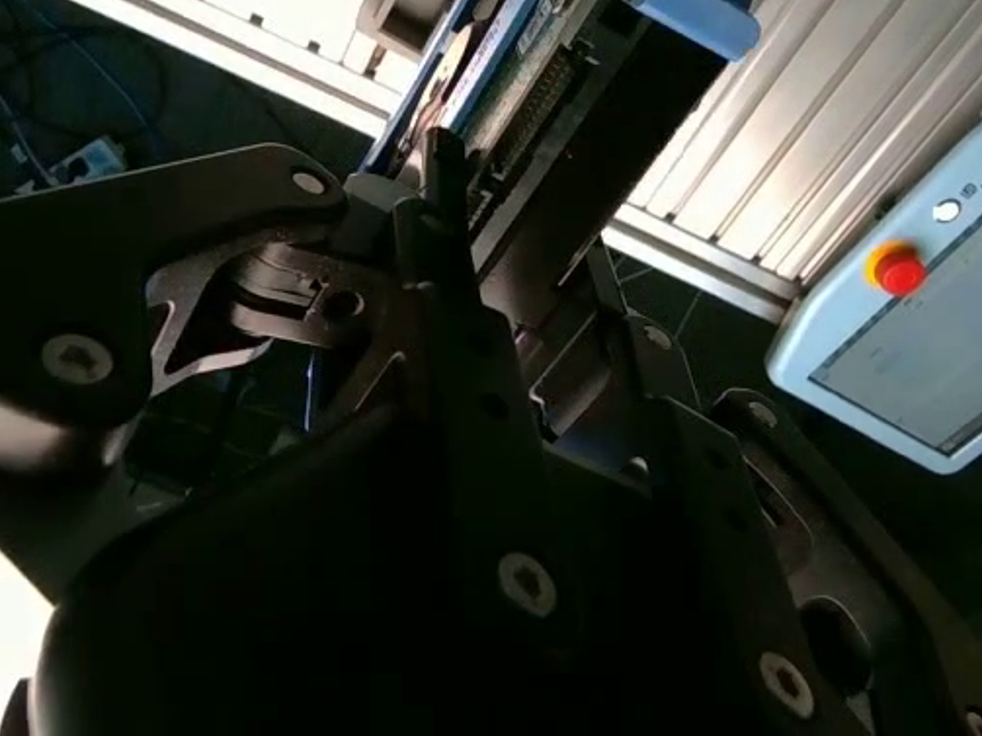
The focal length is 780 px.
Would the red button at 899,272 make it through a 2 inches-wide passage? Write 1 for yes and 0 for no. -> 1
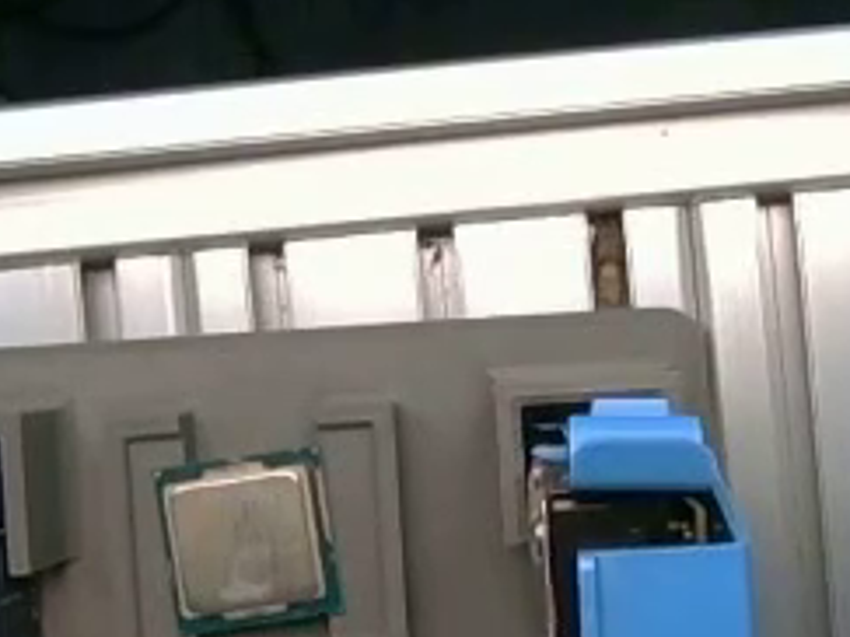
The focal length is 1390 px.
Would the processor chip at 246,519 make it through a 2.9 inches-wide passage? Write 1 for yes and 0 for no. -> 1
